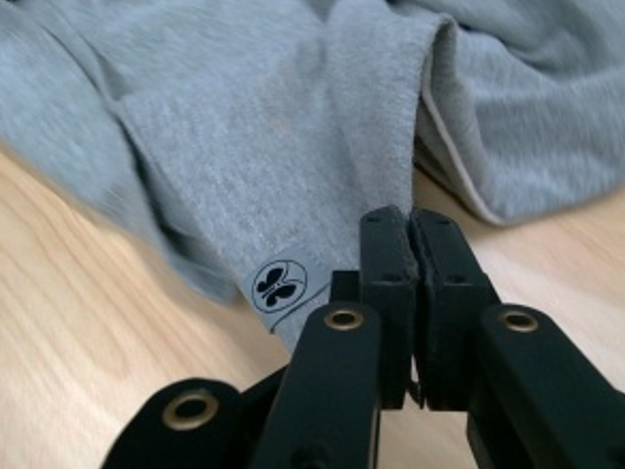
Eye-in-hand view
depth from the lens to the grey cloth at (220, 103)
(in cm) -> I'd estimate 18 cm.
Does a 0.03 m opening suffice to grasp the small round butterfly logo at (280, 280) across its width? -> Yes.
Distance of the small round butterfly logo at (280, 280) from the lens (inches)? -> Depth: 5 in.
